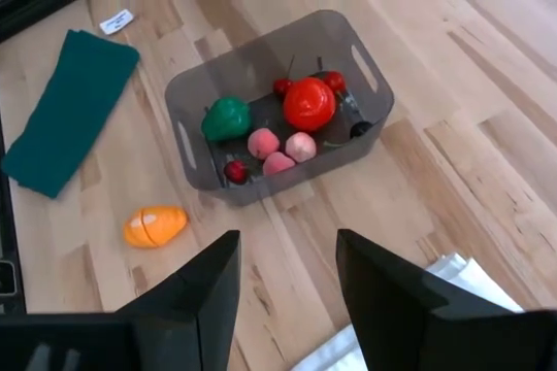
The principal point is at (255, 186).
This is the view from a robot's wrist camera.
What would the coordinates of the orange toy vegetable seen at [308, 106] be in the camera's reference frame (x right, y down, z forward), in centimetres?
(4.8, -8.3, 34.5)

